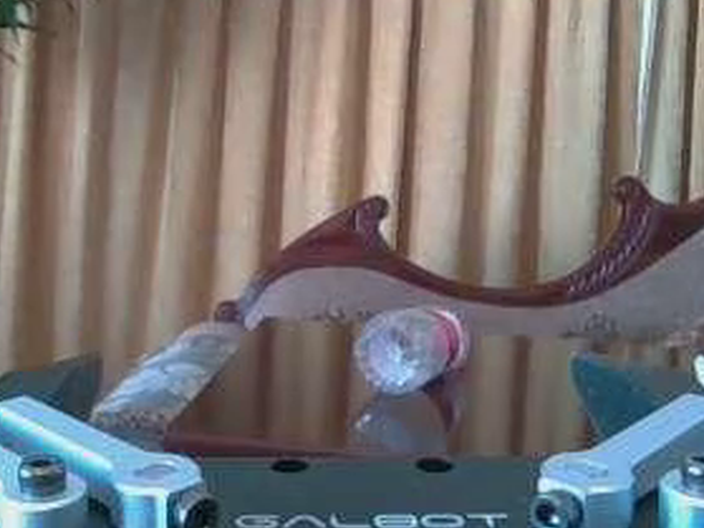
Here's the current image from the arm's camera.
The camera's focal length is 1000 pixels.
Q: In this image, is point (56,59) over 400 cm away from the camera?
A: no
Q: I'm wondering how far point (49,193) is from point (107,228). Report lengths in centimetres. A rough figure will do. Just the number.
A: 20
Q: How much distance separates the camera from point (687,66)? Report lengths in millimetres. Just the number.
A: 2688
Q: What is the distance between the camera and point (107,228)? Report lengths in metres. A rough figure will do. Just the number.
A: 2.77
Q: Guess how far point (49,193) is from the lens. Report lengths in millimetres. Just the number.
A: 2763
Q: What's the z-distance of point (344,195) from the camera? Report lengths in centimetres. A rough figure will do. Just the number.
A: 274
